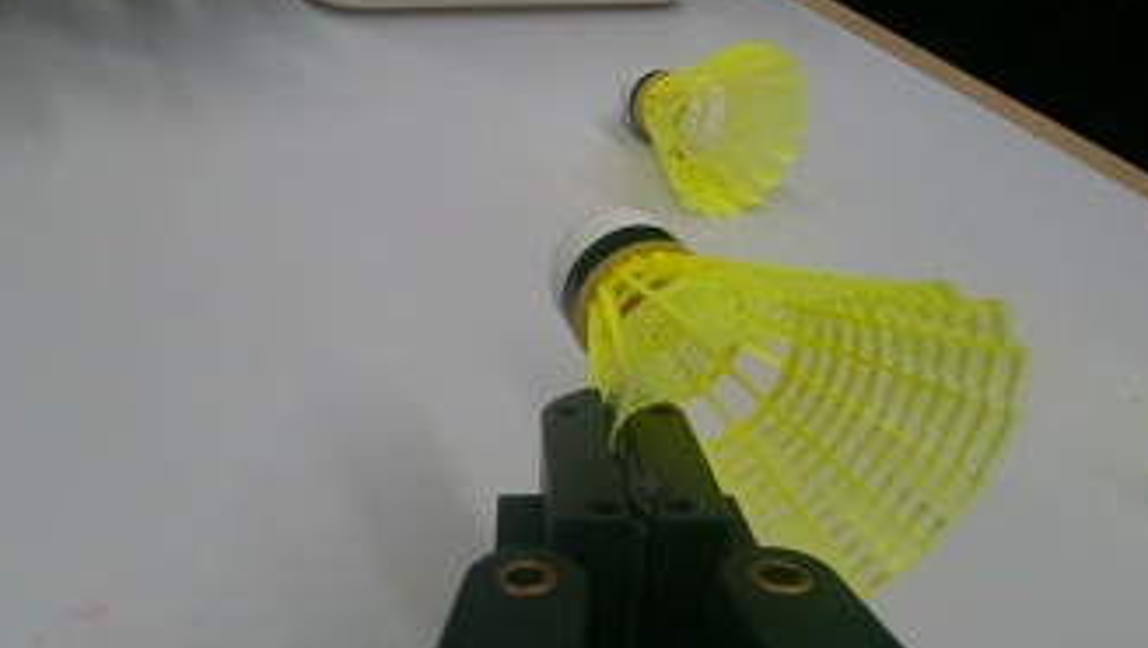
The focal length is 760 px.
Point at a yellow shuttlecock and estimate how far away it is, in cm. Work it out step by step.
Location: (715, 113)
Endpoints: (702, 59), (749, 206)
Apparent size = √((749 - 702)² + (206 - 59)²) = 154 px
True size ≈ 6.0 cm
Depth = focal length × true size / apparent size = 760 × 6.0 / 154 = 29.6 cm
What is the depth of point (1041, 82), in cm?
135.1
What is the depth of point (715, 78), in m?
0.30
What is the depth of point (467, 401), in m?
0.21
